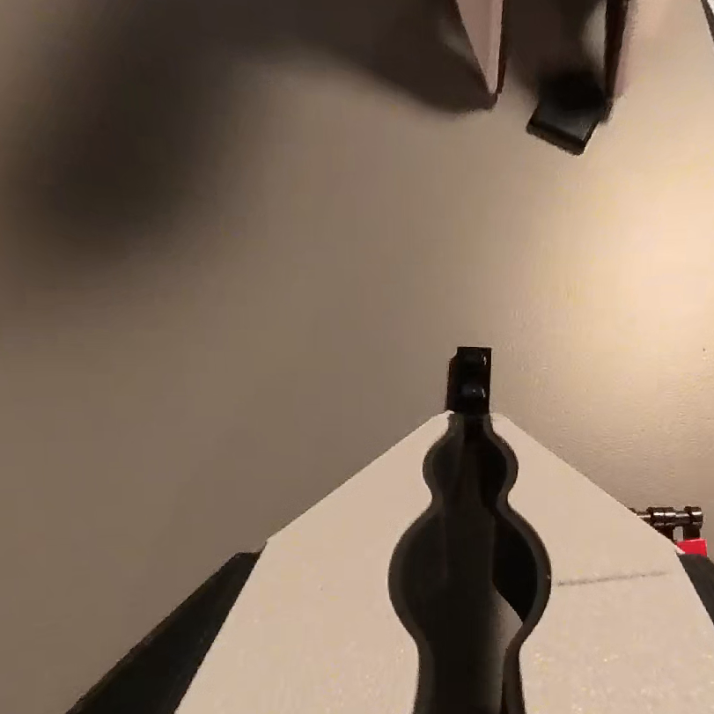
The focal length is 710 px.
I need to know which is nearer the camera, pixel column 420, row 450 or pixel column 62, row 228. It looks like pixel column 420, row 450 is nearer.
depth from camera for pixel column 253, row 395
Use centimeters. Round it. Somewhere near 16 cm.
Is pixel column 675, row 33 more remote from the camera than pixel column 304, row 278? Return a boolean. True
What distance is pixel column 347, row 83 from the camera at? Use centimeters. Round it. That's 20 cm.
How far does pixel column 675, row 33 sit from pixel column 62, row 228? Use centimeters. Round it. Somewhere around 17 cm.
